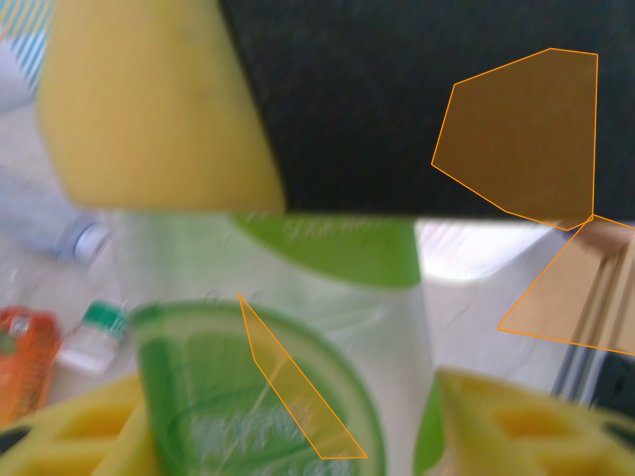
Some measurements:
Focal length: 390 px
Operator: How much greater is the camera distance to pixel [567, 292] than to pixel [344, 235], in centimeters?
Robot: Roughly 42.7 centimetres.
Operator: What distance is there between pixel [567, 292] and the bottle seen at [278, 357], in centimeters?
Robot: Roughly 54.2 centimetres.
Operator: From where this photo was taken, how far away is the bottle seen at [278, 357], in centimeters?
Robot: Roughly 5.6 centimetres.
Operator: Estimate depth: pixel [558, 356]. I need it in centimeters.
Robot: Roughly 42.7 centimetres.
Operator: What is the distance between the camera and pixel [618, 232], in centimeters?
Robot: Roughly 56.5 centimetres.
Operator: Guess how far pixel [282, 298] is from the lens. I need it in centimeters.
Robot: Roughly 5.6 centimetres.
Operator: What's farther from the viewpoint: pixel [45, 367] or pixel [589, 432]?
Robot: Pixel [45, 367].
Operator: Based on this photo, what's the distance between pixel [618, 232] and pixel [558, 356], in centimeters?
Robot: Roughly 26.4 centimetres.
